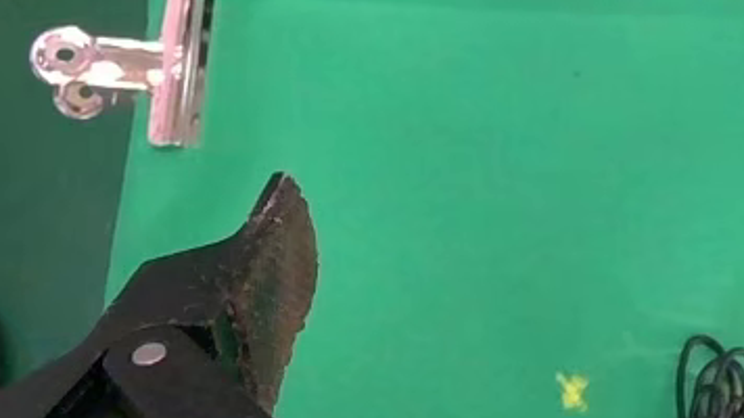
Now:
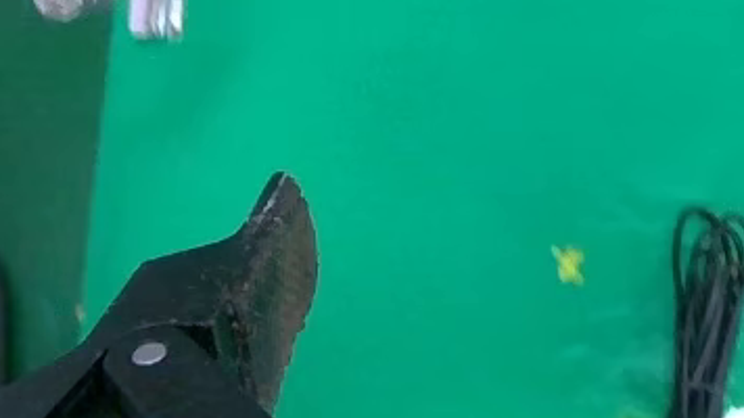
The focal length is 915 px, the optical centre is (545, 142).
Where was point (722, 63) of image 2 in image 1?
[731, 186]
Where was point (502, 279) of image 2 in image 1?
[506, 404]
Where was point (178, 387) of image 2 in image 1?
on the gripper
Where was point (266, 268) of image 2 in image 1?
on the gripper
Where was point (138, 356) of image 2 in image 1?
on the gripper
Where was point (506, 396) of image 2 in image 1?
out of view
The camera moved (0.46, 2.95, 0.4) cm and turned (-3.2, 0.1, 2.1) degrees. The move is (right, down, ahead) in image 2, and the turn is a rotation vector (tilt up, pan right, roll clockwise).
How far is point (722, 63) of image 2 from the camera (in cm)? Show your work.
Same point in image 1: (731, 186)
Lens distortion: small
Without the rotation = (731, 186) rotated by (3.2, -0.1, -2.1) degrees = (730, 128)
Shift in y = 128 - 63 = 65 px
Pixels from centre = 128 - 142 = -14 px
Depth = (focal length * move down - pixels from centre * move ahead) / shift = (915 * 2.95 - (-14) * 0.4) / 65 = (2699.25 - (-5.6)) / 65 = 2704.85 / 65 = 41.6 cm
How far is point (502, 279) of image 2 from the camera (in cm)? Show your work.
Same point in image 1: (506, 404)
Lens distortion: small
Without the rotation = (506, 404) rotated by (3.2, -0.1, -2.1) degrees = (514, 351)
Shift in y = 351 - 279 = 72 px
Pixels from centre = 351 - 142 = 209 px
Depth = (focal length * move down - pixels from centre * move ahead) / shift = (915 * 2.95 - 209 * 0.4) / 72 = (2699.25 - 83.6) / 72 = 2615.65 / 72 = 36.3 cm
